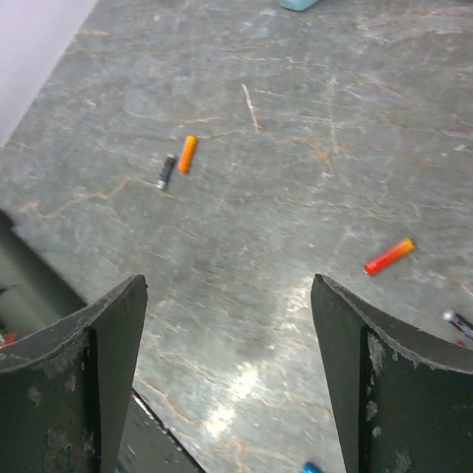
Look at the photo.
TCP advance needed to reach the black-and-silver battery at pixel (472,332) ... 3.7 cm.
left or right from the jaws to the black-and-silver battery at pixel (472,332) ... Right.
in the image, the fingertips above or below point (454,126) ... Below.
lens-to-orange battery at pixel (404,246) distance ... 30.6 cm.
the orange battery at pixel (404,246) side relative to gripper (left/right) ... Right.
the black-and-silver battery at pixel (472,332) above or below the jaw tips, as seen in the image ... Below.
